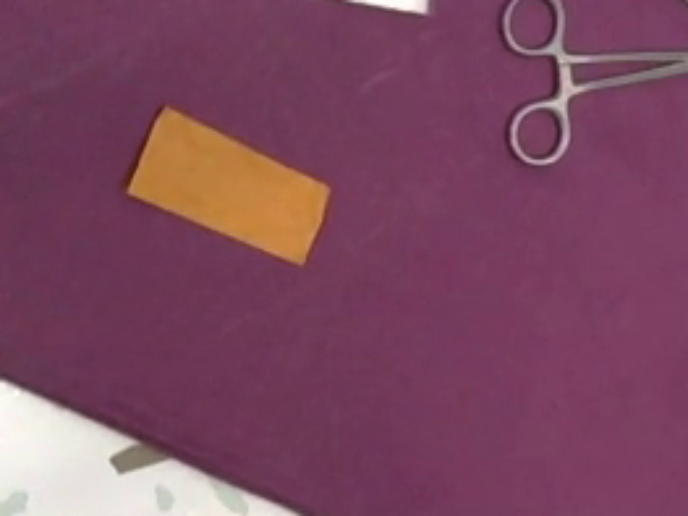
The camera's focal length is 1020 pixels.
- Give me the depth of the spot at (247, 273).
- 30.7 centimeters
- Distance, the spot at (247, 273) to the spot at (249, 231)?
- 1.2 centimeters
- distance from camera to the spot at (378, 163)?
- 32.3 centimeters
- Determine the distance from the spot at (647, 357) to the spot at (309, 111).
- 17.6 centimeters
